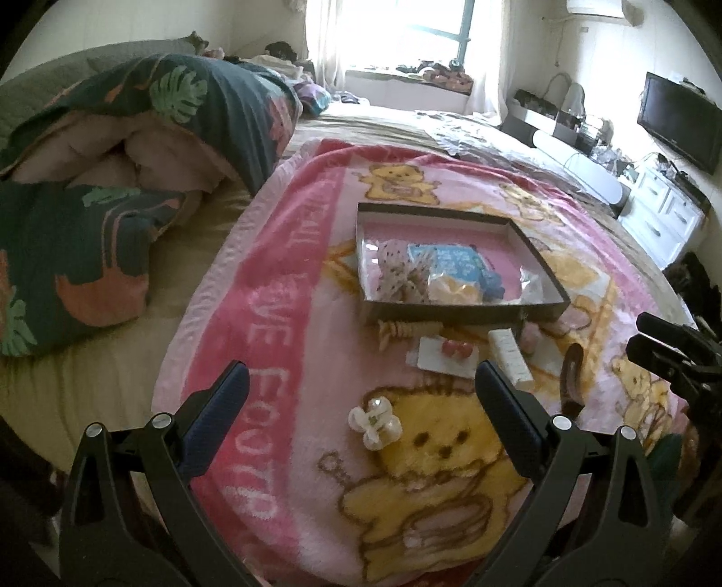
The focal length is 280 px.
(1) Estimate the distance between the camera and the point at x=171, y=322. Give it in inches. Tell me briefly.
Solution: I'd say 11.8 inches.
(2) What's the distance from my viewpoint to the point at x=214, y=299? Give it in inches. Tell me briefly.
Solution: 12.4 inches, roughly.
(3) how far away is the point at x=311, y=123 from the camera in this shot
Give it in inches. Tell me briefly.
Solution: Approximately 39.9 inches.
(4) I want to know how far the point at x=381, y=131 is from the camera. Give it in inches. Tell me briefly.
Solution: I'd say 39.3 inches.
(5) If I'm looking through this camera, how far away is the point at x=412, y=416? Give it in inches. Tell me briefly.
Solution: I'd estimate 9.2 inches.
